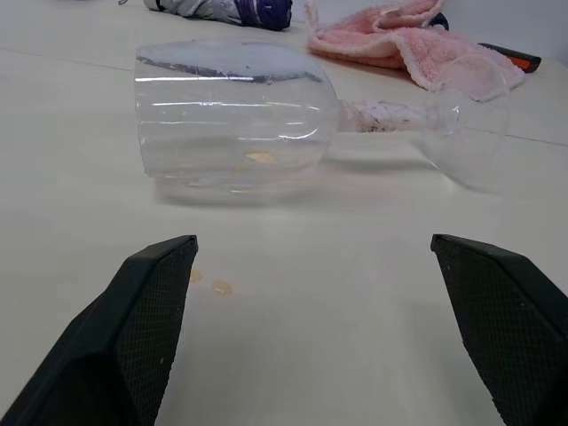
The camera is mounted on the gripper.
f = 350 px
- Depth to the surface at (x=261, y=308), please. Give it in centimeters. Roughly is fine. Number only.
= 12
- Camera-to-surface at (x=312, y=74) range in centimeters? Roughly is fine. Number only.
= 17
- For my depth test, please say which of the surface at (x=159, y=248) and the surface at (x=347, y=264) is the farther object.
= surface at (x=347, y=264)
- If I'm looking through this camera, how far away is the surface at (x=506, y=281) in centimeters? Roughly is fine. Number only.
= 7
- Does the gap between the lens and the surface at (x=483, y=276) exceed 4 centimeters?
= Yep
